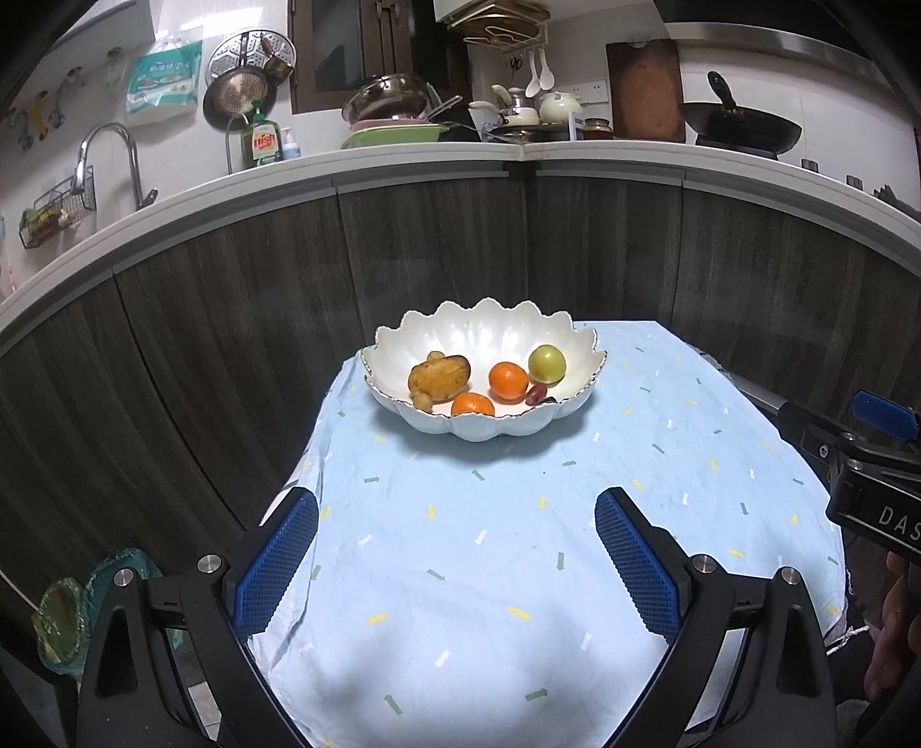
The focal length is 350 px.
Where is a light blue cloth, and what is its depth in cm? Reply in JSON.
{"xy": [471, 611], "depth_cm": 21.2}
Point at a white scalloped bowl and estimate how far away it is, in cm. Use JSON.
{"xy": [490, 334], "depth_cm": 51.6}
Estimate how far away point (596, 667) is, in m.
0.16
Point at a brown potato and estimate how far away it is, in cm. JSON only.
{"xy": [442, 380], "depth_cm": 40.0}
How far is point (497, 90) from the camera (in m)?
0.86
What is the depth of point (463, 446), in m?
0.36
